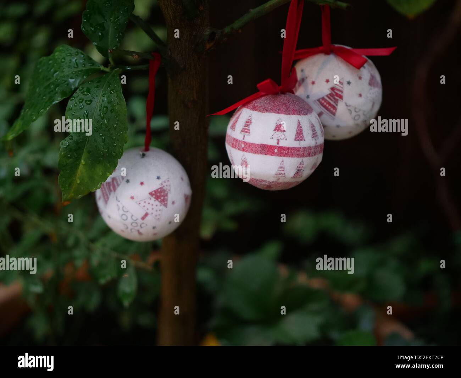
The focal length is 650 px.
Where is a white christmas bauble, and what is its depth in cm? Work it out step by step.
Pixel: (275, 141)
Endpoints: (226, 135), (322, 147)
Size in pixels = √((322 − 226)² + (147 − 135)²) = 97 px
Physical size ≈ 7.4 cm
Depth = focal length × physical size ÷ size in pixels = 650 × 7.4 ÷ 97 = 49.6 cm
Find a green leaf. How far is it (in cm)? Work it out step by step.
Pixel: (101, 141)
Endpoints: (76, 197), (112, 71)
Size in pixels = √((112 − 76)² + (197 − 71)²) = 131 px
Physical size ≈ 10.1 cm
Depth = focal length × physical size ÷ size in pixels = 650 × 10.1 ÷ 131 = 50.1 cm
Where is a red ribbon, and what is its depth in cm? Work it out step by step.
Pixel: (340, 50)
Endpoints: (296, 50), (389, 54)
Size in pixels = √((389 − 296)² + (54 − 50)²) = 93 px
Physical size ≈ 7.9 cm
Depth = focal length × physical size ÷ size in pixels = 650 × 7.9 ÷ 93 = 55.2 cm
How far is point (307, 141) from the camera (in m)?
0.493
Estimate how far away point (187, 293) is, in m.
0.703
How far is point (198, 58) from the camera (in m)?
0.544
